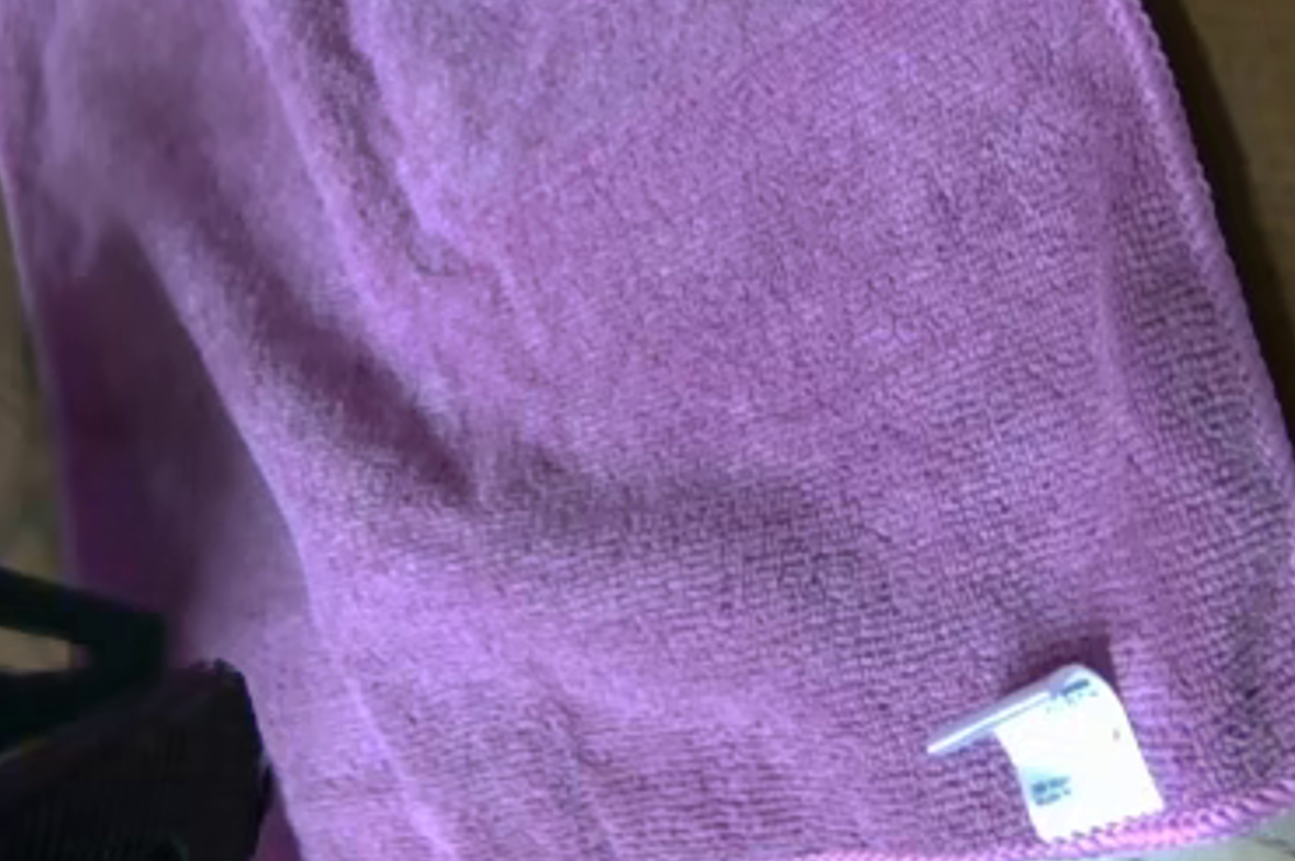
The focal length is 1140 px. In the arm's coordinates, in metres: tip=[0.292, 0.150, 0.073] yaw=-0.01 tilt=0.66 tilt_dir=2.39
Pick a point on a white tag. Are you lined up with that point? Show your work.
White tag: at (1058, 726)
Where the gripper would land if lowered straight down: (1076, 581)
Error right in the image ~ -0.002 m
Error up in the image ~ -0.022 m
Image right, in the arm's axes = (cos(yaw), sin(yaw)) = (cos(-0.01), sin(-0.01)) = (1.000, -0.010)
Image up, in the arm's axes = (-sin(yaw), cos(yaw)) = (0.010, 1.000)
Move = error right * image right + error up * image up = -0.002 * (1.000, -0.010) + (-0.022) * (0.010, 1.000) = (-0.002, -0.022) m
Goal = tip + move = (0.292, 0.150) + (-0.002, -0.022) = (0.290, 0.128) m
Distance to move = sqrt((-0.002)**2 + (-0.022)**2) = 0.022 m
Lined up (within 0.02 m)? 0.022 >= 0.02, so no
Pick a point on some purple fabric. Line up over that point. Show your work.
Purple fabric: at (652, 369)
Where the gripper would land if lowered straight down: (1076, 581)
Error right in the image ~ -0.076 m
Error up in the image ~ 0.029 m
Image right, in the arm's axes = (cos(yaw), sin(yaw)) = (cos(-0.01), sin(-0.01)) = (1.000, -0.010)
Image up, in the arm's axes = (-sin(yaw), cos(yaw)) = (0.010, 1.000)
Move = error right * image right + error up * image up = -0.076 * (1.000, -0.010) + 0.029 * (0.010, 1.000) = (-0.076, 0.030) m
Goal = tip + move = (0.292, 0.150) + (-0.076, 0.030) = (0.216, 0.180) m
Distance to move = sqrt((-0.076)**2 + 0.030**2) = 0.082 m
Lined up already (within 0.02 m)? 0.082 >= 0.02, so no
